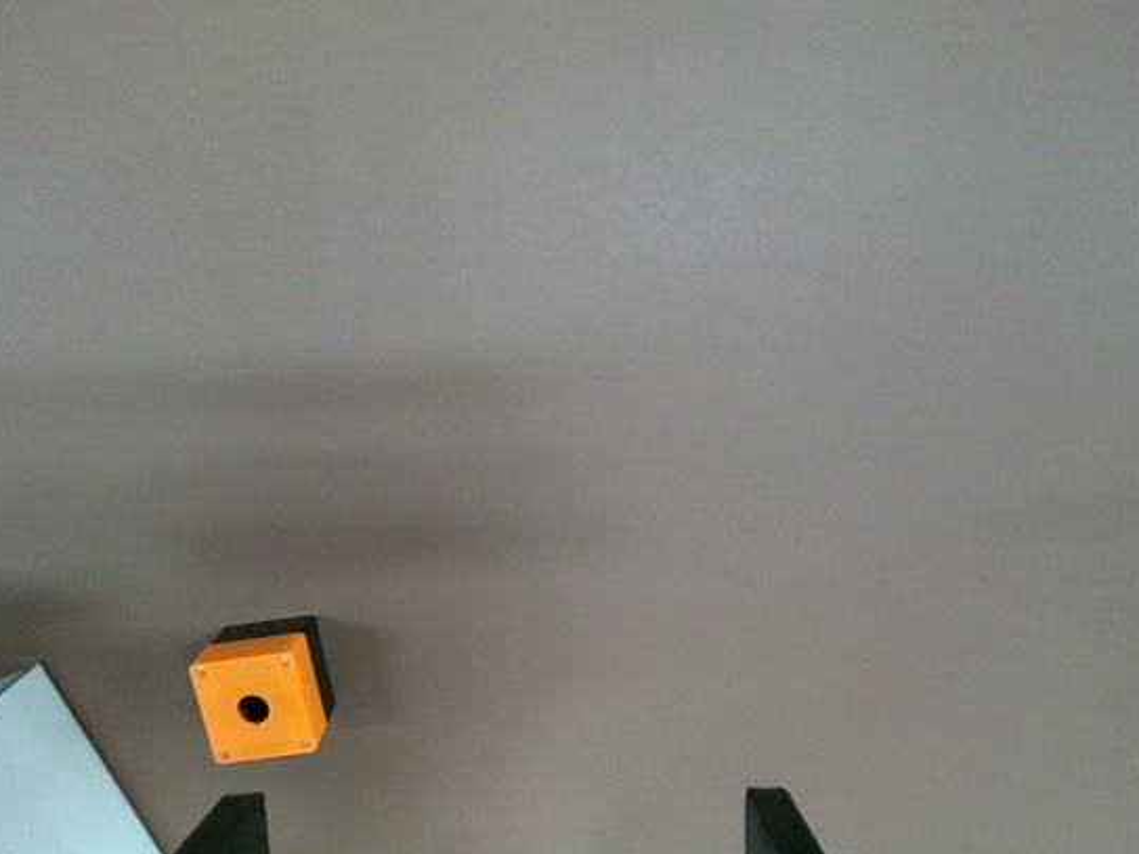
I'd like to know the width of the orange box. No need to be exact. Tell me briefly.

0.09m wide.

